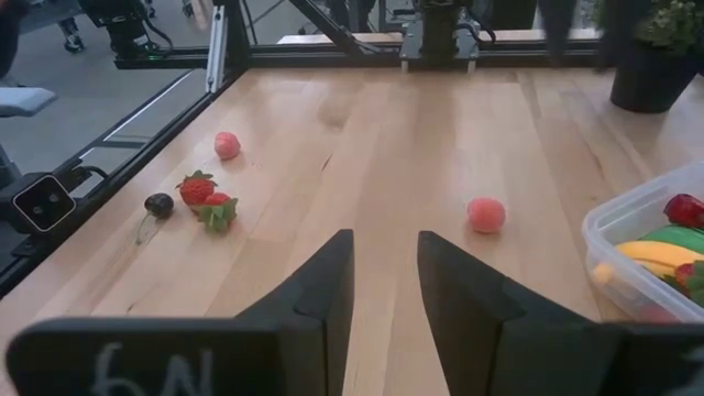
Operator: Would the gripper have to move left or right to meet the banana near x=661, y=253?
Robot: Right.
Operator: From the tips of the fingers, how far forward along the approach axis is the red pepper near x=685, y=207 (centimetres)?
Robot: 14.7 centimetres.
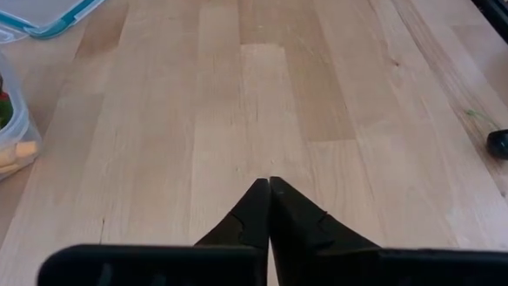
Operator: Would the gripper have to move left or right to meet the dark cherry?
Robot: Right.
Operator: From the tips of the fingers, how far forward along the approach axis is the dark cherry (centimetres)?
Robot: 10.9 centimetres.
